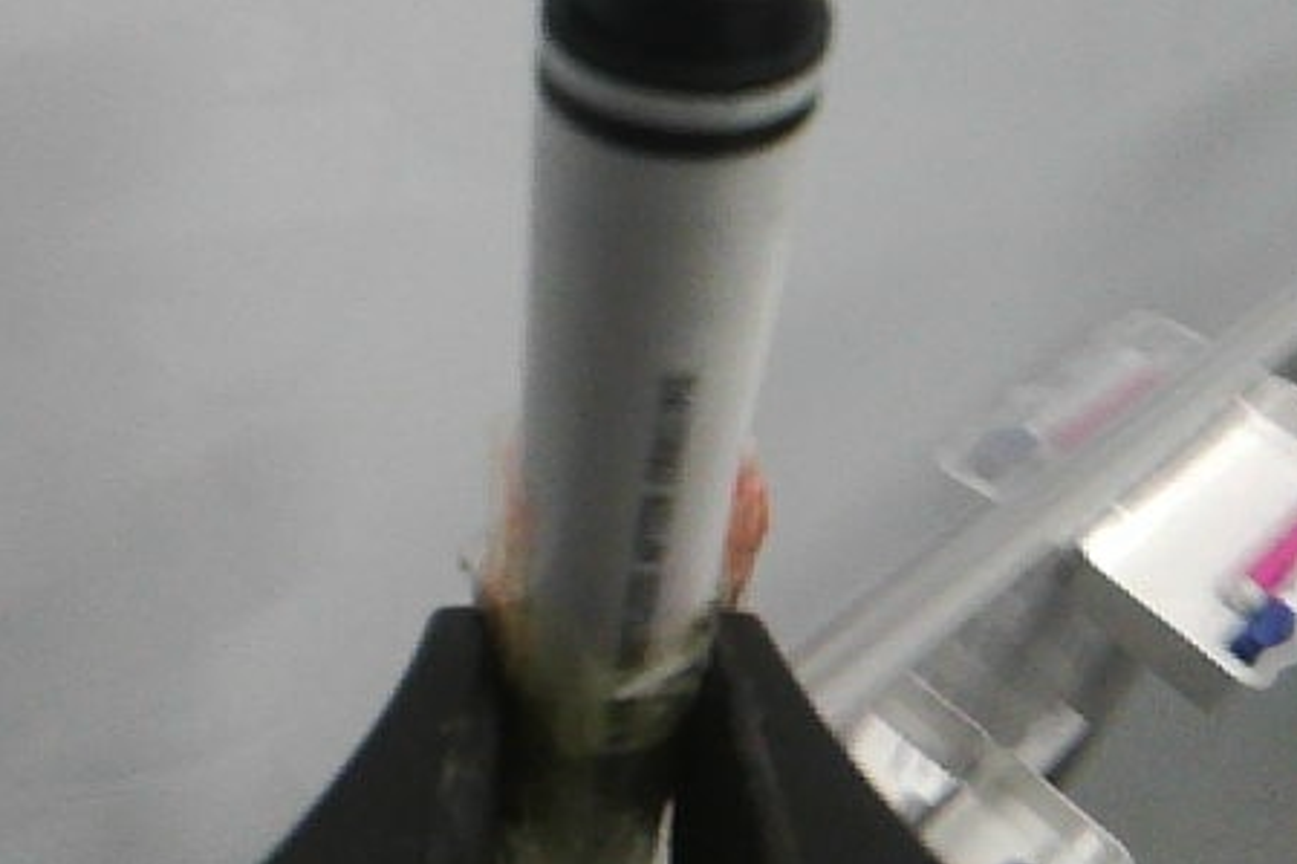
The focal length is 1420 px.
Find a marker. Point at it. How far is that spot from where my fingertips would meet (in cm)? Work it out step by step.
Where the fingertips would meet: at (594, 714), depth ≈ 11.6 cm
Marker: at (686, 41), depth ≈ 6.6 cm
Ahead = object depth - fingertip depth = 6.6 - 11.6 = -5.0 cm
Right of the fingertips ≈ 0.4 cm
Down from the fingertips ≈ -4.5 cm
Straight-line distance = √(ahead² + right² + down²) = √((-5.0)² + 0.4² + (-4.5)²) = 6.7 cm
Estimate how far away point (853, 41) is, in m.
0.20
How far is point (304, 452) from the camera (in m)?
0.16
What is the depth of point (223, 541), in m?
0.16
